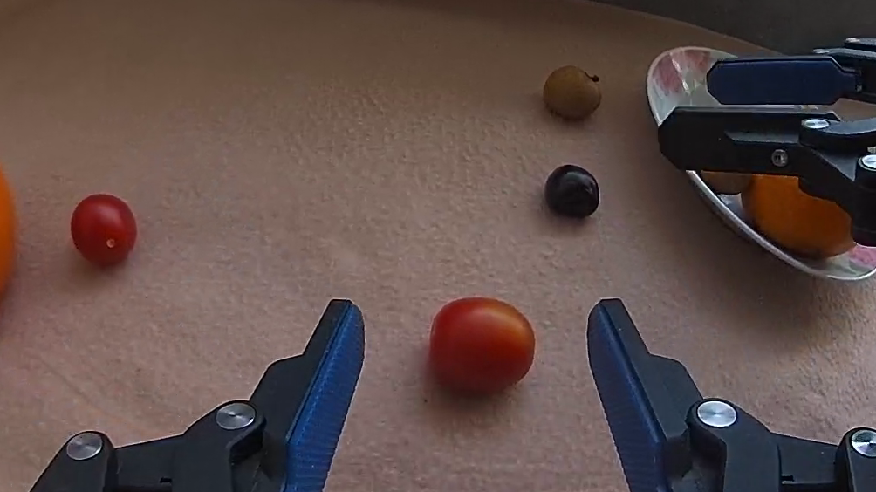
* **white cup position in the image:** not in frame
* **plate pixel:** (792, 256)
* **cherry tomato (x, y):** (103, 228)
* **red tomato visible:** YES
